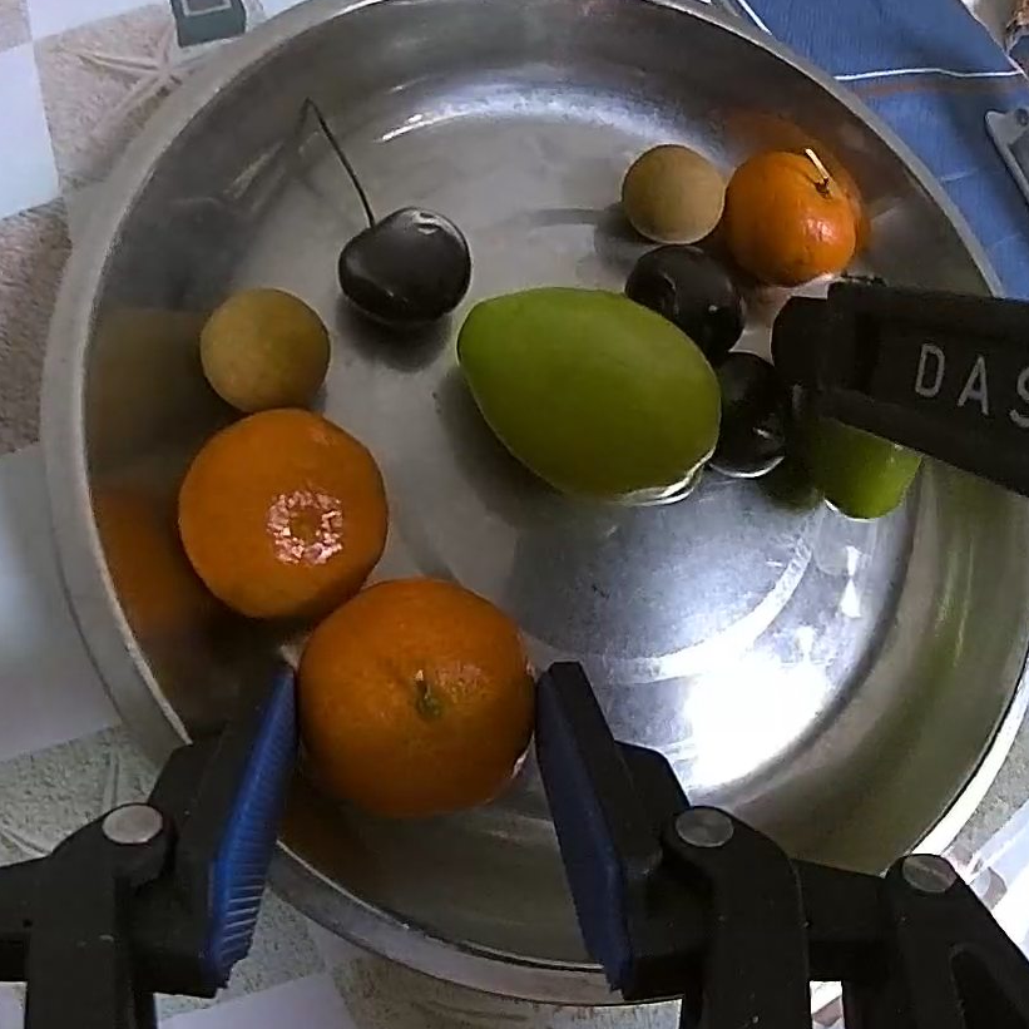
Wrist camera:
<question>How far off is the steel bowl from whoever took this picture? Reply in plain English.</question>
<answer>Approximately 162 mm.</answer>
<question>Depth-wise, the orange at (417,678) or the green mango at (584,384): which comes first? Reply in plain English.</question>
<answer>It looks like the orange is nearer.</answer>
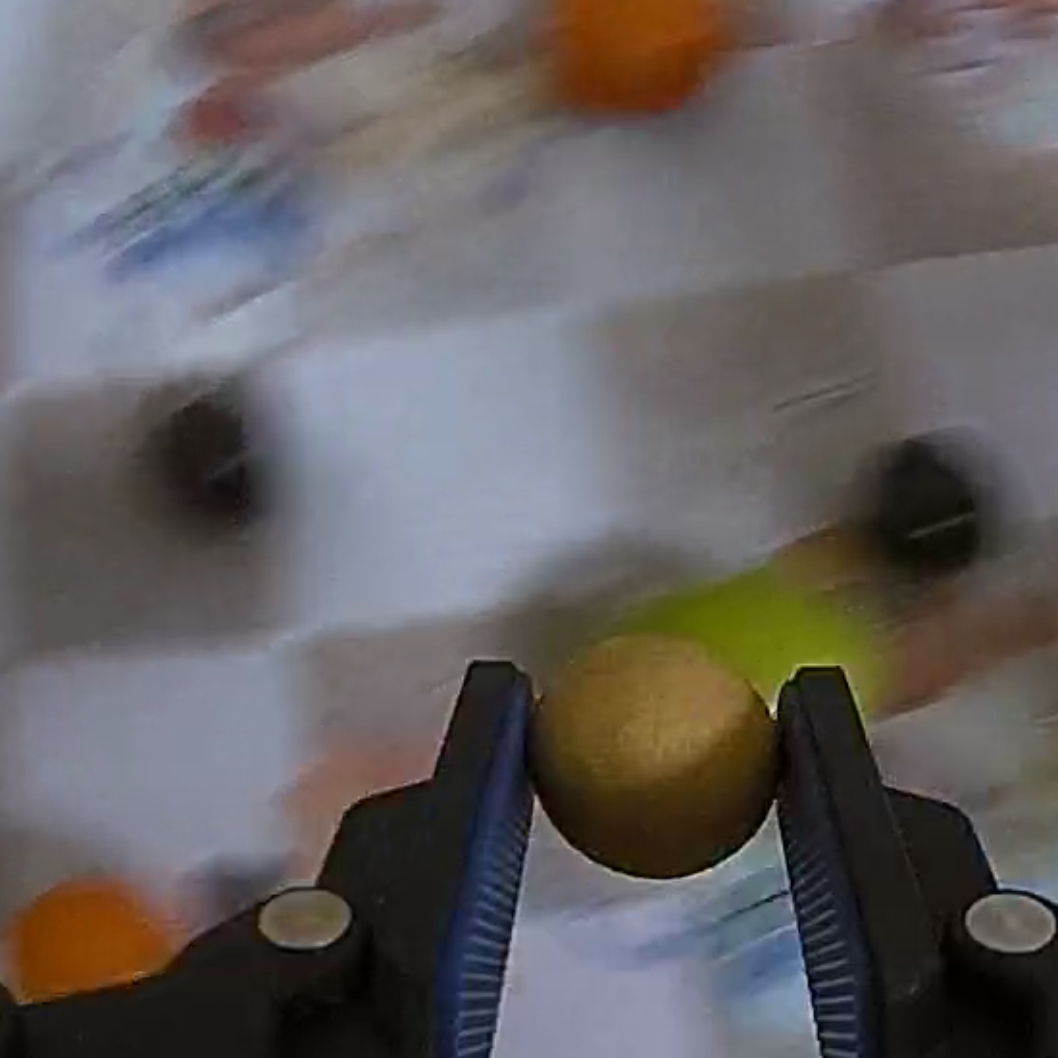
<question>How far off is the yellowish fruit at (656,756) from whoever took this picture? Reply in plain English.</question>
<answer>Approximately 106 mm.</answer>
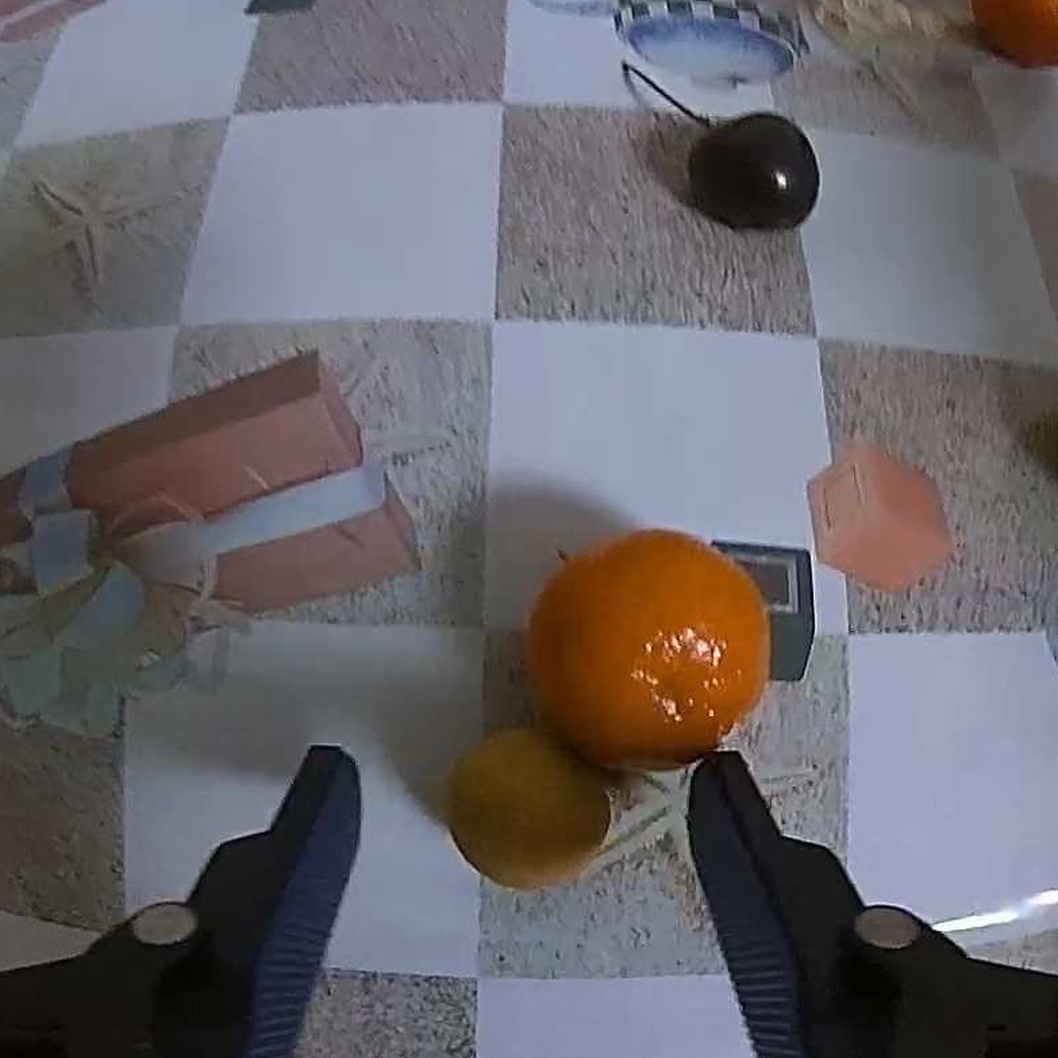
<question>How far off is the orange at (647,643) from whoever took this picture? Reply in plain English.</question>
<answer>Approximately 115 mm.</answer>
